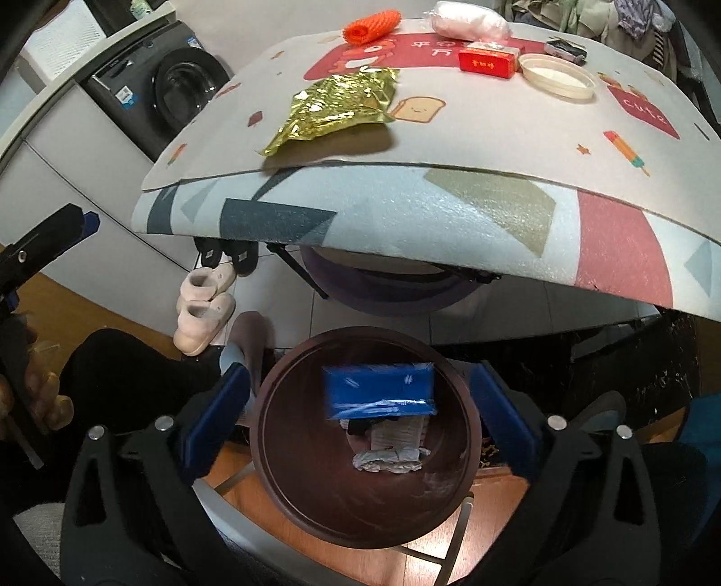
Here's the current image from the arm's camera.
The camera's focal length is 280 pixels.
Does the spot at (x=171, y=102) fall at a range of less than 40 cm from the camera? Return a boolean.
=> False
What distance separates the blue pack from the camera? [cm]
Not visible? Then just say "N/A".
=> 23.8 cm
Along the viewing direction, how far away is the bin at (x=270, y=433)? [cm]
Not visible? Then just say "N/A".
=> 29.7 cm
Check whether the distance from the camera to the spot at (x=125, y=235) is below 38 cm. Return a boolean.
=> False
